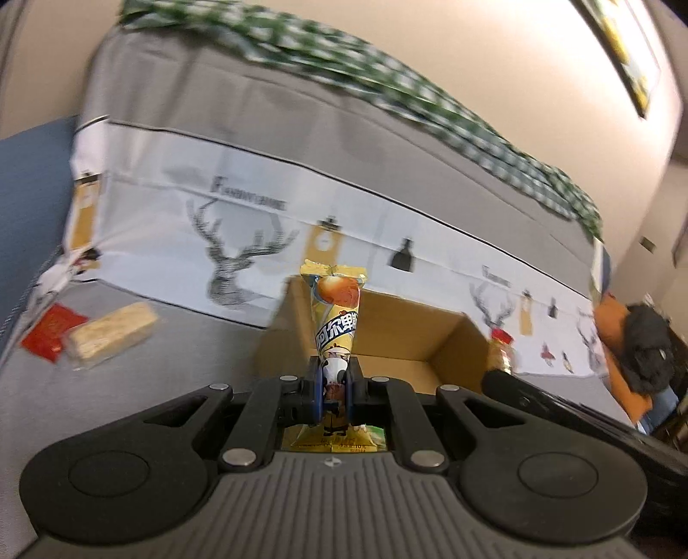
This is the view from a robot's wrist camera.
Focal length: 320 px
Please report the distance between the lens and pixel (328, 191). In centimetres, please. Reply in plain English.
The camera is separated from pixel (328, 191) by 55.5 cm.

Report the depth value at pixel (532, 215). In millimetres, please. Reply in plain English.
The estimated depth of pixel (532, 215) from the camera is 777 mm.

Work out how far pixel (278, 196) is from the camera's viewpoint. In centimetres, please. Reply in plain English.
Pixel (278, 196) appears at a camera distance of 52.8 cm.

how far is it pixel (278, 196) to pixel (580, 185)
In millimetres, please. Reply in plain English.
The distance from pixel (278, 196) to pixel (580, 185) is 1208 mm.

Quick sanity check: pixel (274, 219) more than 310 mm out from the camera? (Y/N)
Y

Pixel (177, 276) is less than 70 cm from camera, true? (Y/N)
Y

